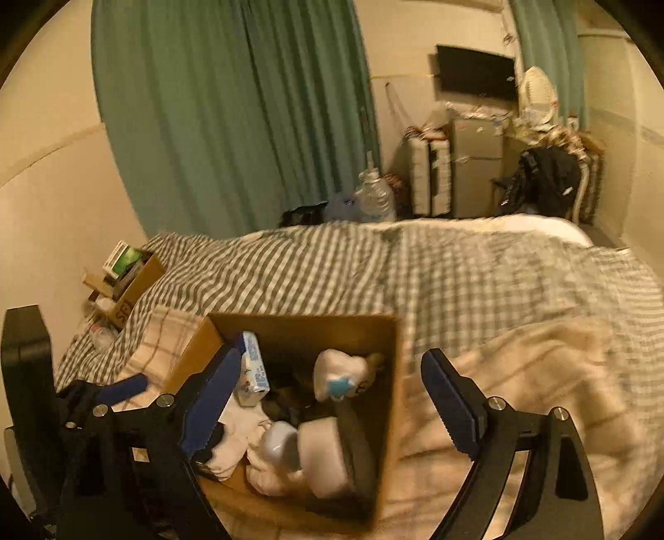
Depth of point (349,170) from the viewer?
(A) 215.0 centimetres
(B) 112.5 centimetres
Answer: (A)
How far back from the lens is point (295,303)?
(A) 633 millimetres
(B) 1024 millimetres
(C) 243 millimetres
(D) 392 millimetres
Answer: (D)
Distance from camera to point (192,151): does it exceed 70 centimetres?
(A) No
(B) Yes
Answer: (B)
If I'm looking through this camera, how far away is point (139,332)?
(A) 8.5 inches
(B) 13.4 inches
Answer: (B)
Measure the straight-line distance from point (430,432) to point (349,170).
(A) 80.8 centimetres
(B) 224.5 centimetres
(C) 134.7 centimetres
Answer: (B)
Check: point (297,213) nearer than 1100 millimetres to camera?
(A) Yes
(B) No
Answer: (B)
